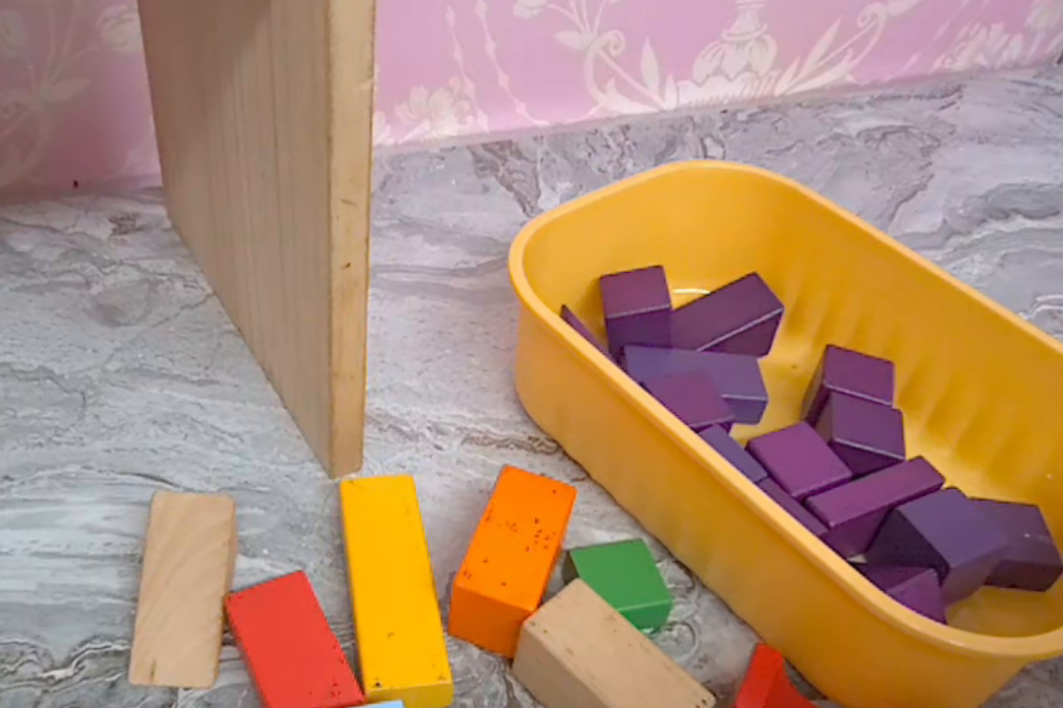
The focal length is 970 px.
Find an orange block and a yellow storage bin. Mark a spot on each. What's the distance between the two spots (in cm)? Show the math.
Orange block: at (507, 565), depth ≈ 33.3 cm
Yellow storage bin: at (1023, 416), depth ≈ 38.8 cm
Gap in the image plane ≈ 21.9 cm
Depth gap = 38.8 - 33.3 = 5.5 cm
Straight-line distance = sqrt(gap in the image plane^2 + depth gap^2) = sqrt(21.9^2 + 5.5^2) = 22.6 cm
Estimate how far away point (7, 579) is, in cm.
35.1
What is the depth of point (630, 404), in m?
0.34
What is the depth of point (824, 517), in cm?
35.5
